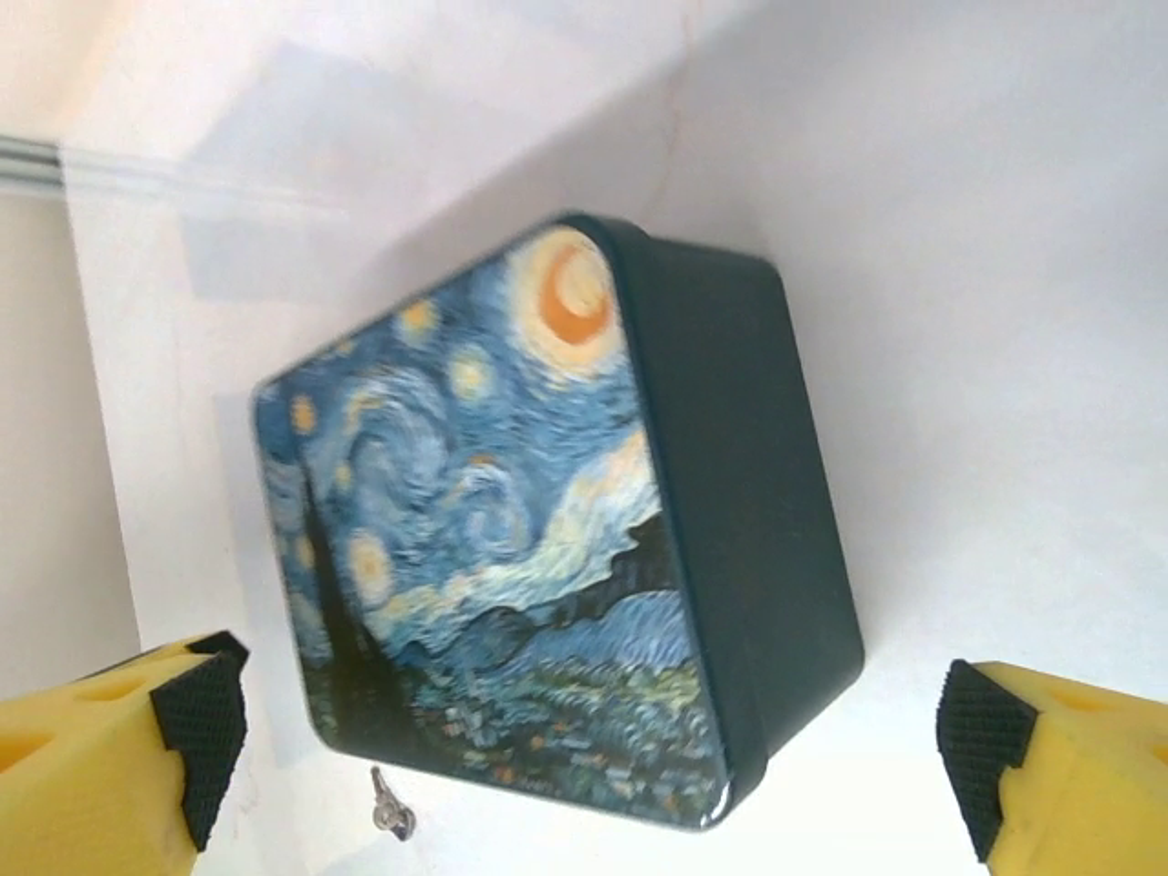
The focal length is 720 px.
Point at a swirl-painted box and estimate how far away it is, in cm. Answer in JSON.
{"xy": [553, 524], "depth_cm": 15.8}
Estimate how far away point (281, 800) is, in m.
0.459
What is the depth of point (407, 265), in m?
0.308
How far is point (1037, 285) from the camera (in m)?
0.157
